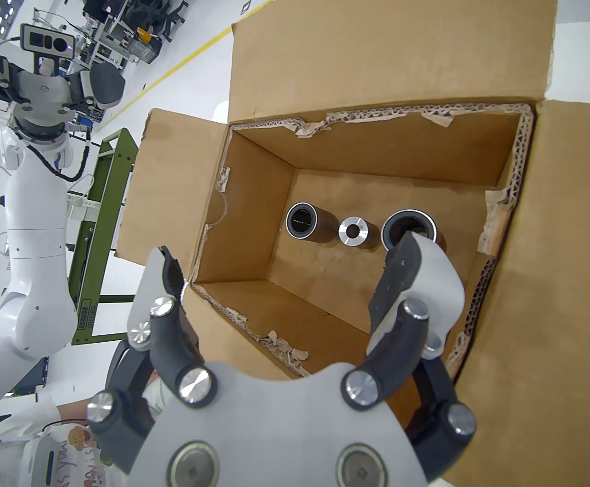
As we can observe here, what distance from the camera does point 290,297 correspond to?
14.24 inches

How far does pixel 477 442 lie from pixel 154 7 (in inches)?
189.29

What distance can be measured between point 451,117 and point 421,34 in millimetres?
63

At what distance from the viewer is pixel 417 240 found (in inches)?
3.54

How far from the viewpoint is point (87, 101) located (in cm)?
27.4

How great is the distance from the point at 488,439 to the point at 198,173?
1.195ft

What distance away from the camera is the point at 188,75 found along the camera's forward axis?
233.0 centimetres

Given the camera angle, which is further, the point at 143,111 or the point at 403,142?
the point at 143,111

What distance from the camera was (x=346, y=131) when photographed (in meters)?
0.208

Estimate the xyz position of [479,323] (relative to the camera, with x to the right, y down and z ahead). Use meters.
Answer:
(0.114, 0.052, 0.121)

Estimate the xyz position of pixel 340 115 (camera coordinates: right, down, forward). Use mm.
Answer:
(48, -107, 191)

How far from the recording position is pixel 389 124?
174 mm

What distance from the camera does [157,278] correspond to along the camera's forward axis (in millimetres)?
95

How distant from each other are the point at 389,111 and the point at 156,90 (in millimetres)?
3879

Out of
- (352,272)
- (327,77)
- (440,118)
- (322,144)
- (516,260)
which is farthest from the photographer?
(352,272)

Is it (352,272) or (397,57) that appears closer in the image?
(397,57)

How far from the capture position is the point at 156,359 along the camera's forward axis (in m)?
0.066

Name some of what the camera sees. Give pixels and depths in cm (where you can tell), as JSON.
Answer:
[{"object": "small silver cylinder", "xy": [353, 231], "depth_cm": 28.7}, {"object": "dark cylinder", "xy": [307, 223]}]
